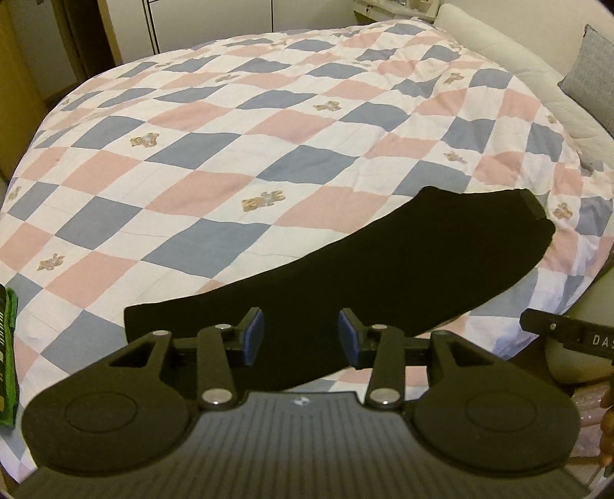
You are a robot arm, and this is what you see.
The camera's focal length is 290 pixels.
Camera distance of the spot at pixel x=221, y=22? No need to be exact. Answer in a sentence. From the lens, the spot at pixel x=221, y=22 is about 57 inches away.
Locate the black trousers and estimate the distance from the camera (inches). x=384, y=265, 17 inches
farther from camera: the spot at pixel x=326, y=243 than the checked quilt seen at x=238, y=161? no
